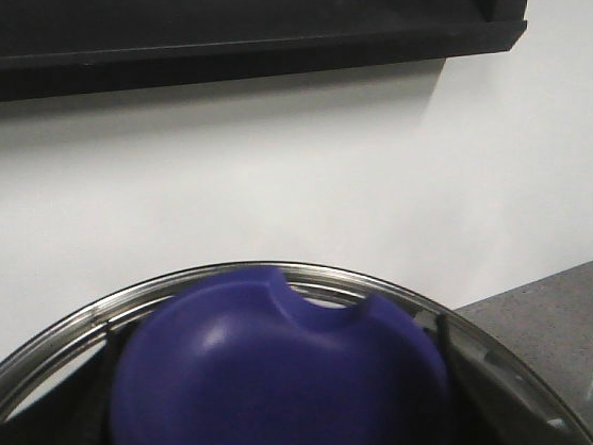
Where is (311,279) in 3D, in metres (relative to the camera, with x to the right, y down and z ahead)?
(0.005, 0.020, 0.186)

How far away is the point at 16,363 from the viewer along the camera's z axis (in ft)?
0.490

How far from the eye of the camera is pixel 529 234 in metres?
0.646

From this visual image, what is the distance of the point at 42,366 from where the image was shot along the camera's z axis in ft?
0.501

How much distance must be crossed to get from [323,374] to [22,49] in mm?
236

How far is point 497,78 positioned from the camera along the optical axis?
1.681ft

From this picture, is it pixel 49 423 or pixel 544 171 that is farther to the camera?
pixel 544 171

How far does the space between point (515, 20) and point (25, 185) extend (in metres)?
0.368

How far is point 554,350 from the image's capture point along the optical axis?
571 millimetres

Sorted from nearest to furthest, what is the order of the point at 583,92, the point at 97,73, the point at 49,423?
the point at 49,423, the point at 97,73, the point at 583,92

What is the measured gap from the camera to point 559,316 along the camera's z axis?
62.2 centimetres

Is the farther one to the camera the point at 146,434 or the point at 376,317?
the point at 376,317

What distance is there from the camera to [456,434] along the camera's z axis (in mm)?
101

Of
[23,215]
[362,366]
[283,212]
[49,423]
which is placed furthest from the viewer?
[283,212]

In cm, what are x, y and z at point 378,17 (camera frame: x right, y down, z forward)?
(5.6, -13.9, 35.8)

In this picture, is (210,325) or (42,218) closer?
(210,325)

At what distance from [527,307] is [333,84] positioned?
1.268 ft

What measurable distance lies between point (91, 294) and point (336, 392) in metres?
0.332

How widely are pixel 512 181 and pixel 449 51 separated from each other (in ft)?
0.812

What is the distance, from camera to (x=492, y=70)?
0.506m

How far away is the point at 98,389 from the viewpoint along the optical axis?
0.303ft

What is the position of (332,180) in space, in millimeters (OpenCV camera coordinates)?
(32, -37, 465)

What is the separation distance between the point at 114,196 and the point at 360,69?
8.71 inches
